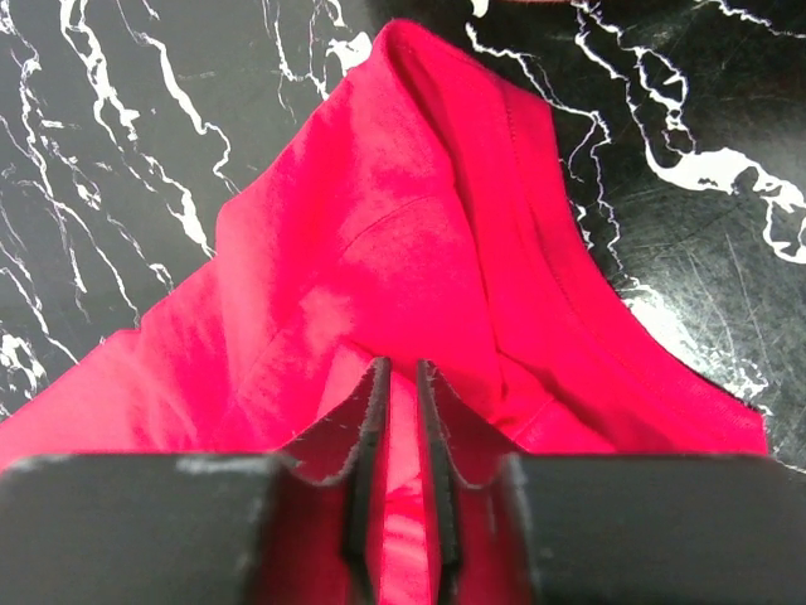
What's the distance from my viewpoint to the crimson cloth @ 407,233?
Answer:
About 206 mm.
how much do we shift the wrist sideways to center the fingers on the crimson cloth @ 407,233
Answer:
Right by 2 mm.
